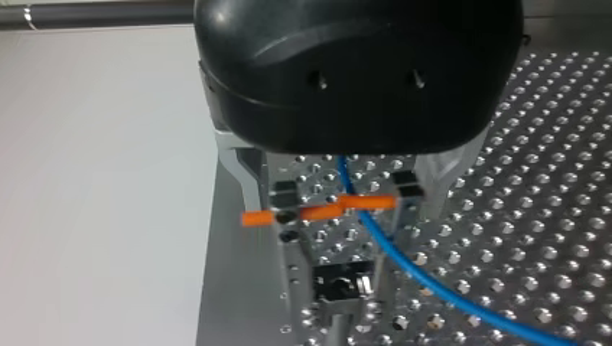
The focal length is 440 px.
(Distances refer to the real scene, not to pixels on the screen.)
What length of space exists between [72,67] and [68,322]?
1.014ft

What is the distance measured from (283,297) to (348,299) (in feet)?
0.45

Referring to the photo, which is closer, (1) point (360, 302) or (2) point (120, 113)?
(1) point (360, 302)

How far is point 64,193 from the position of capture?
34.3 cm

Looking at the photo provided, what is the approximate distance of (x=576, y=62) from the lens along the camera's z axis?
0.40m

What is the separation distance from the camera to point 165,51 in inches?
19.30

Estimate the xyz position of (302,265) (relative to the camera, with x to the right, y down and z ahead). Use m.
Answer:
(-0.002, 0.019, 0.106)

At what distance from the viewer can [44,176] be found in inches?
14.08

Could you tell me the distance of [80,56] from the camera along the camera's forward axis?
0.48m

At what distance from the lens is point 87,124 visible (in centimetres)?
40.2

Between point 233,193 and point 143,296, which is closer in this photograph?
point 143,296

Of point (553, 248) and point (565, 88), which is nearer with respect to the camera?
point (553, 248)

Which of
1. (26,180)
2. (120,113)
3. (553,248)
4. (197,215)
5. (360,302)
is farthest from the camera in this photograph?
(120,113)

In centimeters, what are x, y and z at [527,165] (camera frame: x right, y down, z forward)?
(15.7, -1.6, 32.0)

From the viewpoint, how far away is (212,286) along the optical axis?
26.2 cm

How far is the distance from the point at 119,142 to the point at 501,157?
1.032 feet

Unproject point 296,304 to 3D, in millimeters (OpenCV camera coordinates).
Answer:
(-4, 33, 121)

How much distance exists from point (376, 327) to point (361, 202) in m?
0.17

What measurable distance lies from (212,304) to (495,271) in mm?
168

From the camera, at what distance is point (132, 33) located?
0.52 m

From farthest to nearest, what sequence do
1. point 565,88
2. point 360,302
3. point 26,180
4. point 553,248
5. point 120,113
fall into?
point 120,113
point 565,88
point 26,180
point 553,248
point 360,302

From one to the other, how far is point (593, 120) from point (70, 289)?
405 mm

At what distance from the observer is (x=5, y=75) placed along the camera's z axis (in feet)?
1.52
